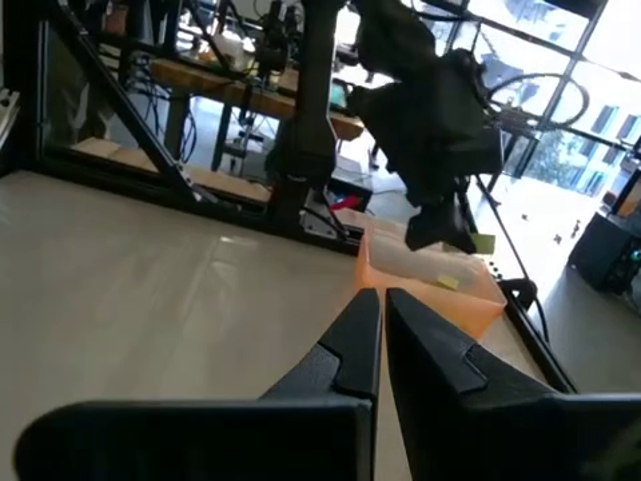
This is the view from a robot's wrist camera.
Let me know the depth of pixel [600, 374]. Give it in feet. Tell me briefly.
Around 6.6 feet.
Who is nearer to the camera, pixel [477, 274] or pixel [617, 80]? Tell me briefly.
Looks like pixel [477, 274].
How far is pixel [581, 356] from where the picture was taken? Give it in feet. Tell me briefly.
Somewhere near 7.0 feet.
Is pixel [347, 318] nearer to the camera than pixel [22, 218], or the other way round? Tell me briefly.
Looks like pixel [347, 318].
